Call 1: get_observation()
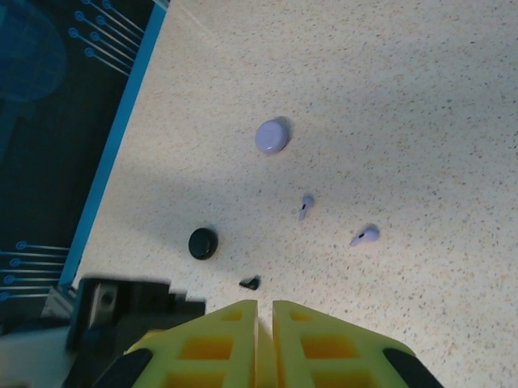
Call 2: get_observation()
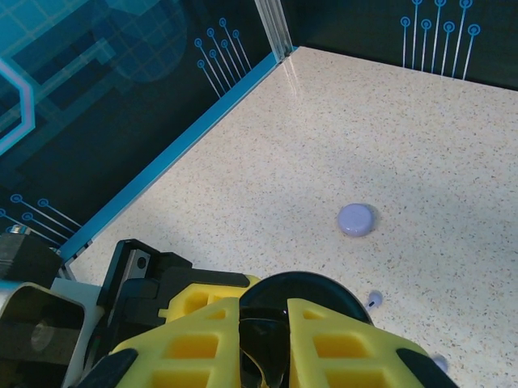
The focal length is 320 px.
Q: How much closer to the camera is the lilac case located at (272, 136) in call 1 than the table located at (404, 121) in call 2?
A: 3.3 inches
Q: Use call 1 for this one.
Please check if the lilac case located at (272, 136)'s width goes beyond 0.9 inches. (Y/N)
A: Y
